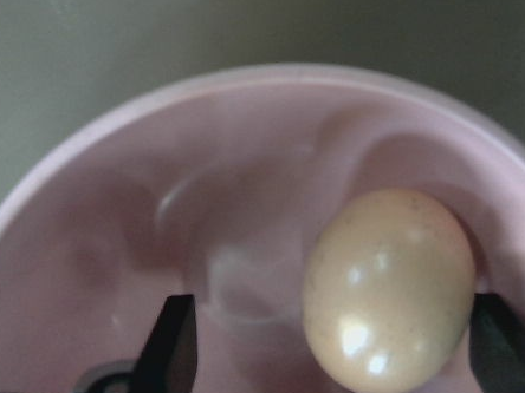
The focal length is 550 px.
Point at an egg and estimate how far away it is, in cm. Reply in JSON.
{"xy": [388, 282], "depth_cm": 12.0}
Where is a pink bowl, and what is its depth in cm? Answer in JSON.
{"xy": [202, 189], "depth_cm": 14.8}
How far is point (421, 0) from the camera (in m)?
0.15
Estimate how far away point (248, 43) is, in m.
0.15
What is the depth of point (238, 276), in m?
0.16
